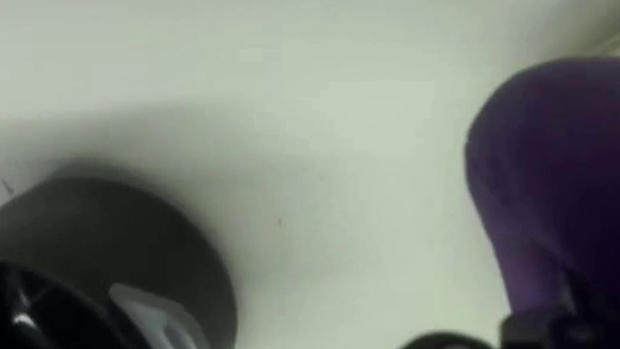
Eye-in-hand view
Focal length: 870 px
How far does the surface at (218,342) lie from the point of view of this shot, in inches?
Its depth is about 13.8 in.
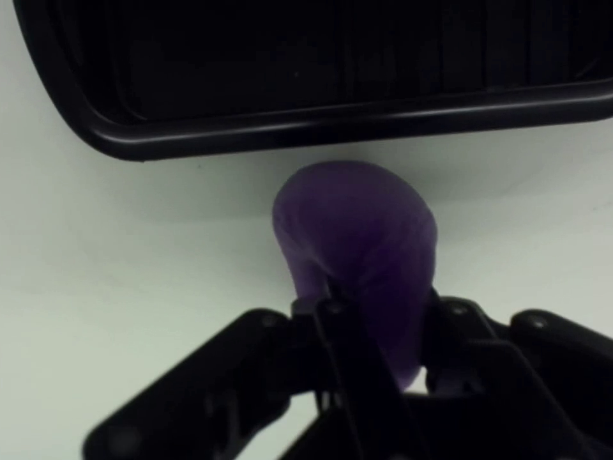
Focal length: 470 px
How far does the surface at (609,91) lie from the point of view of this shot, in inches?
Its depth is about 6.9 in.
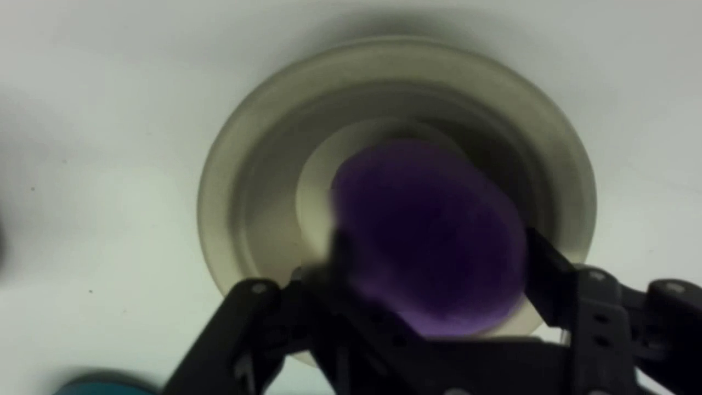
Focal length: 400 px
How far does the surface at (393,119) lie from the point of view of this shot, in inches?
Its depth is about 6.5 in.
